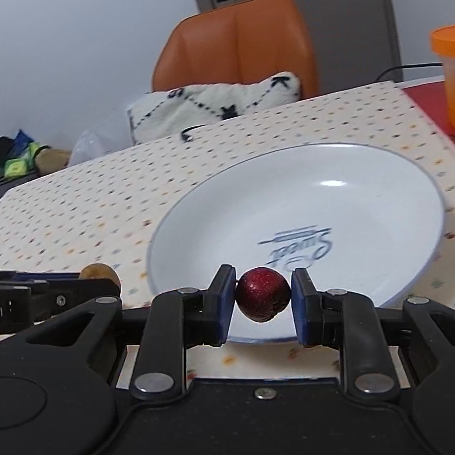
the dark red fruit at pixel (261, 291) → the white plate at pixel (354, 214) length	17.8 centimeters
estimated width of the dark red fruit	1.8 centimeters
